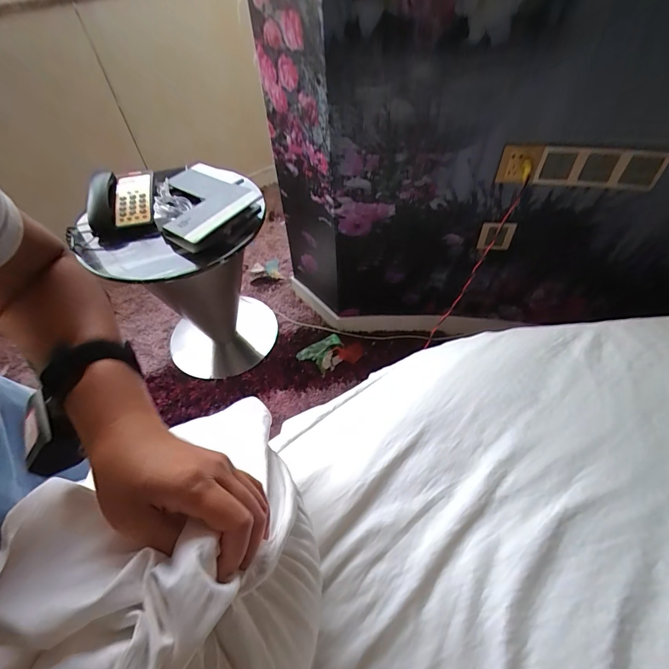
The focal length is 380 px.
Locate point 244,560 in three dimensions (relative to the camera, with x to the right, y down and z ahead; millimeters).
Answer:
(-54, 137, 228)

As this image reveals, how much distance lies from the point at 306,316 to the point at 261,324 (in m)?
0.192

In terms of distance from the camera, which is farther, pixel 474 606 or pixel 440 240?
pixel 440 240

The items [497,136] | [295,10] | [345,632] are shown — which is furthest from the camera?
[497,136]

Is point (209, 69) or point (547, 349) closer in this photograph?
point (547, 349)

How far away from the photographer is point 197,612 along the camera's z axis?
7.29 inches

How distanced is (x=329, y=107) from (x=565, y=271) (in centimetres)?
81.3

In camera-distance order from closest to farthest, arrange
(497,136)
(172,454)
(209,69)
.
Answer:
(172,454) → (497,136) → (209,69)

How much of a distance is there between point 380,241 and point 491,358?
50.3cm

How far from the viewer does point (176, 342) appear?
125.8cm

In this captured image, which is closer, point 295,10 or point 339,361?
point 295,10

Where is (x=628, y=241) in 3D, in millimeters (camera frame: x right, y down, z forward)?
(775, -244, 992)

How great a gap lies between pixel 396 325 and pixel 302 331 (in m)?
0.334

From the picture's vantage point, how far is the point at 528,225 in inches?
39.76

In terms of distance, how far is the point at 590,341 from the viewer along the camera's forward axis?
0.677 m

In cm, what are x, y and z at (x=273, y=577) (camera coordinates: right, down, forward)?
(-4.5, 17.8, 27.6)

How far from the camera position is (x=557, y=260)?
1.080 metres

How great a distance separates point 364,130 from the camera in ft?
2.610

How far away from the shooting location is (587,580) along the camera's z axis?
45.0cm

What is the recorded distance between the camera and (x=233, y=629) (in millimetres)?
231

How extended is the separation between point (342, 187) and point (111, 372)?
2.497ft

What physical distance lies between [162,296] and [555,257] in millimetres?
1122

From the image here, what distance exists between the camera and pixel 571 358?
0.649m
